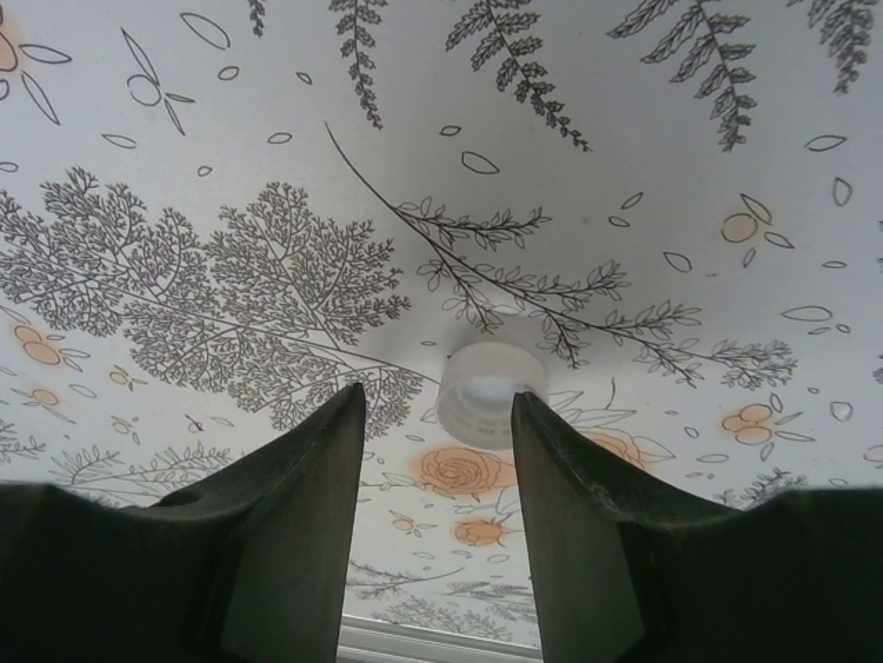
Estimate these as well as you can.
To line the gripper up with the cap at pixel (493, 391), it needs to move fifteen millimetres right.
